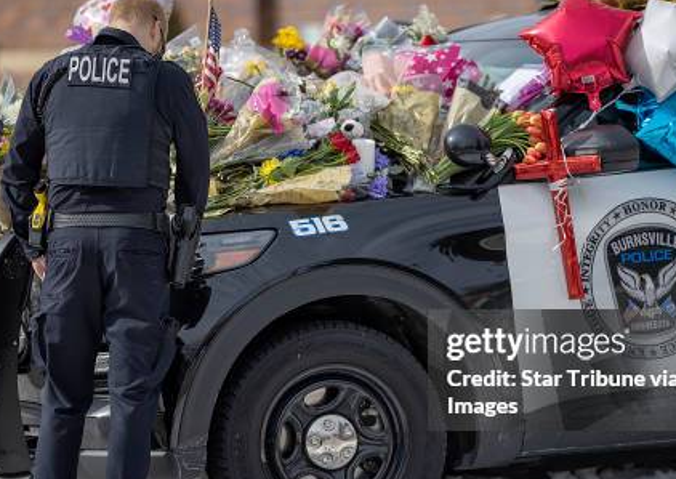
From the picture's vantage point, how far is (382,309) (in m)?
12.2

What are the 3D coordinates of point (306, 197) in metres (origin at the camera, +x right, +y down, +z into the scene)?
(-0.10, -0.14, 12.00)

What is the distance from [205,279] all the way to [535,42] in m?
1.97

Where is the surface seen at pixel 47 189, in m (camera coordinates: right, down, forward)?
(-0.92, -0.16, 11.43)

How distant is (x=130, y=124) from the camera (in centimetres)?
1103

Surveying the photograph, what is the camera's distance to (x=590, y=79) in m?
12.6

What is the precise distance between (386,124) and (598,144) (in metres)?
0.99

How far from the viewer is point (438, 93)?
13.0 metres

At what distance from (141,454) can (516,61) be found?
3.16 metres

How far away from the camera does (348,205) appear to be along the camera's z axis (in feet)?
39.6

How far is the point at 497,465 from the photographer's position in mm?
12301

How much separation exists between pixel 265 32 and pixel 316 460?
43.3 meters

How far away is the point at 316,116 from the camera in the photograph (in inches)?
500

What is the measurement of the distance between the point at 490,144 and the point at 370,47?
2765mm

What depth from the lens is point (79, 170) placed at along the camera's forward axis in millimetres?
11001

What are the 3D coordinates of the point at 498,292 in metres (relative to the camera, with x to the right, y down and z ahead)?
(0.54, 0.18, 12.12)

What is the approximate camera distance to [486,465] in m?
12.3

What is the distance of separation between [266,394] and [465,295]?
2.82 feet
